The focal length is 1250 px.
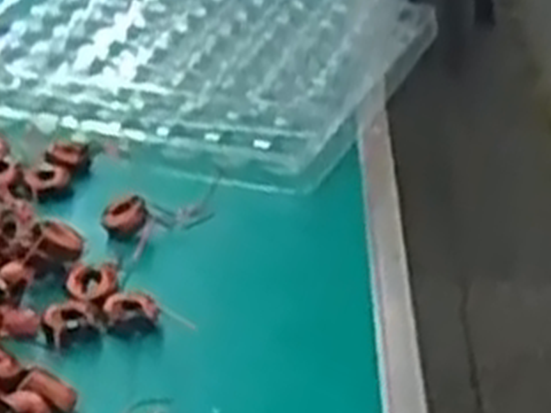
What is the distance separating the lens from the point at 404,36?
3.031 feet

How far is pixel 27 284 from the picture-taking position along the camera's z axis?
636mm

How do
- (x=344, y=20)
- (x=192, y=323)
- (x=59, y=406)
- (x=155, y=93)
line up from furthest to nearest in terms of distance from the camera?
(x=344, y=20) → (x=155, y=93) → (x=192, y=323) → (x=59, y=406)

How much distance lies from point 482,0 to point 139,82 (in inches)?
69.74

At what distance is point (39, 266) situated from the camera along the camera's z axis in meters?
0.646

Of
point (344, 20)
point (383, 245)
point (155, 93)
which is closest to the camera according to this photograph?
point (383, 245)

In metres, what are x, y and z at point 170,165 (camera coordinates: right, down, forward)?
(-0.064, -0.025, 0.764)

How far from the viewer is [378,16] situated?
924 mm

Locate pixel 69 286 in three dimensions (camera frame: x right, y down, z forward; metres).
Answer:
(-0.105, 0.041, 0.631)

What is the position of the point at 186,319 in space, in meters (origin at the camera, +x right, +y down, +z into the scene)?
(-0.043, 0.055, 0.602)

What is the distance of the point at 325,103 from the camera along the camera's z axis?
30.71 inches

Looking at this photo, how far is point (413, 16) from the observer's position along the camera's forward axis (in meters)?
0.944

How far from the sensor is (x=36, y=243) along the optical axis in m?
0.646

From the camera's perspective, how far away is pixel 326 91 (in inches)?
31.19

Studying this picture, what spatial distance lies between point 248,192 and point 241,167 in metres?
0.020

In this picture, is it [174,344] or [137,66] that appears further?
[137,66]

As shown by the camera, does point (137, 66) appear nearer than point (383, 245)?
No

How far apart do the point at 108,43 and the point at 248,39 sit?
0.338 feet

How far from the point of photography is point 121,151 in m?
0.766

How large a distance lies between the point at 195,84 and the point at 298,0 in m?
0.166

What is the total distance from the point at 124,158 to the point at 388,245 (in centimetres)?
18.1

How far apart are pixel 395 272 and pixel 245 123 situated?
164mm

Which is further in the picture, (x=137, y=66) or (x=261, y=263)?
(x=137, y=66)
